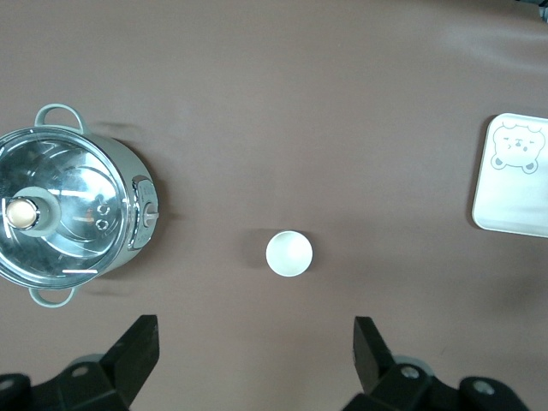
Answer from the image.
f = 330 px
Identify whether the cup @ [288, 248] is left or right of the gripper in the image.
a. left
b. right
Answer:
b. right
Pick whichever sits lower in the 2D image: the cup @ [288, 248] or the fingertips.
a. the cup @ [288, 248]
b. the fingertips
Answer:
b. the fingertips
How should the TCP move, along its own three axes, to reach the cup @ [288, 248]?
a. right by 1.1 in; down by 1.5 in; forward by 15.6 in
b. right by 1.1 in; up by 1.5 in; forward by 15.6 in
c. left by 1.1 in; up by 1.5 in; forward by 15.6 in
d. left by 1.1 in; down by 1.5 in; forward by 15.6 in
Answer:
a. right by 1.1 in; down by 1.5 in; forward by 15.6 in
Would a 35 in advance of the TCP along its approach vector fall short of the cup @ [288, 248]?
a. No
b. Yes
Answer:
a. No
